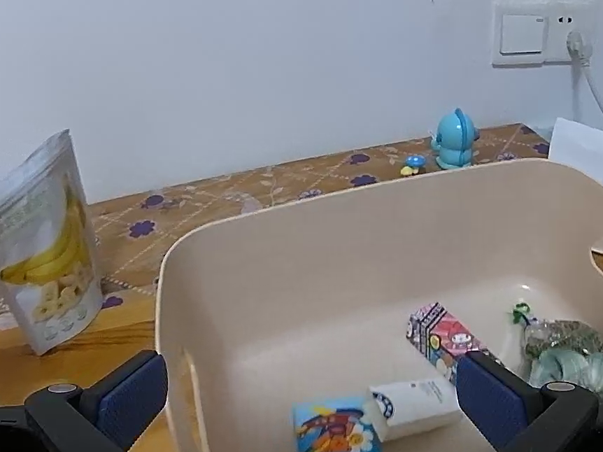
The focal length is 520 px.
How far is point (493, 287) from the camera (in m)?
0.408
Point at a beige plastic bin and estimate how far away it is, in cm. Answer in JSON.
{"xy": [454, 189], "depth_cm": 35.9}
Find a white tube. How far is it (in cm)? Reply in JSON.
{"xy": [416, 405], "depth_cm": 30.0}
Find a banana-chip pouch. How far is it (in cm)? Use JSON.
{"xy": [41, 252], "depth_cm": 36.9}
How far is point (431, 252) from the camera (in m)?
0.381
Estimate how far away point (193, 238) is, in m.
0.316
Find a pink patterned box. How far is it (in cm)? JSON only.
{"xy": [444, 335], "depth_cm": 35.1}
